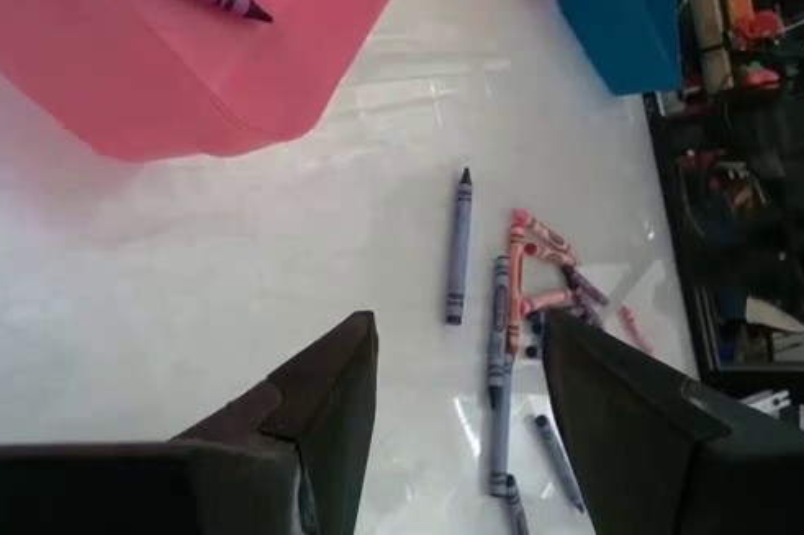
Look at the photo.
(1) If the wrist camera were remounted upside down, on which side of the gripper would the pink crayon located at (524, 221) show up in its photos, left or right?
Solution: left
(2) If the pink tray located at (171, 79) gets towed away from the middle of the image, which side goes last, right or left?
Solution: right
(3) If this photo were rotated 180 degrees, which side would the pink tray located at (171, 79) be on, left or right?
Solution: right
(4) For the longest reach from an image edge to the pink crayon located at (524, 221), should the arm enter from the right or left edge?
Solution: left
